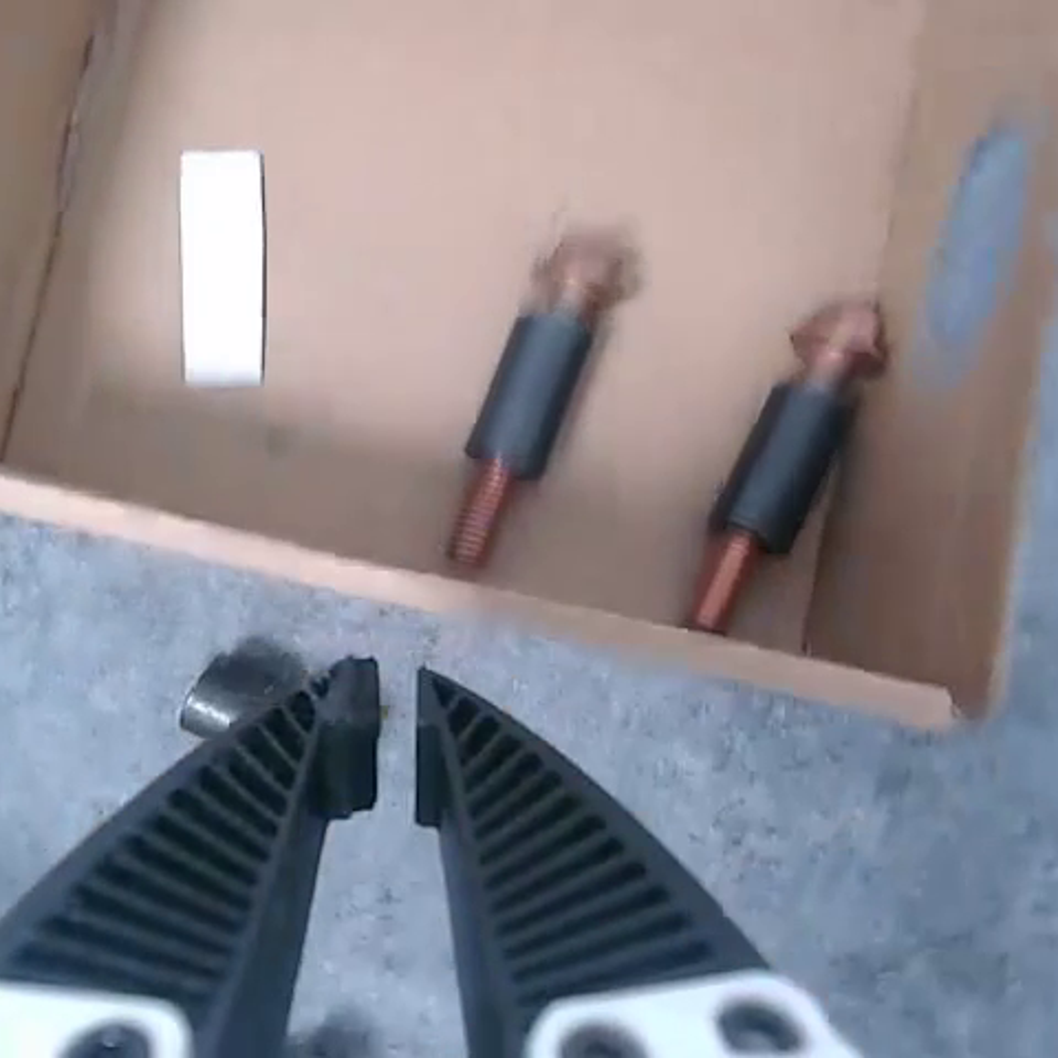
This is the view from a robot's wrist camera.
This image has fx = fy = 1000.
Prompt: How wide must the gripper open to fit around the white label at (223, 265), in inches?
Response: 0.7 in

Prompt: What size is the white label at (223, 265) along its longest edge, in inches?
Response: 2.1 in

Prompt: Compute the depth of the loose black sleeve at (232, 691) in camera coordinates. In inches, please.
Response: 7.9 in

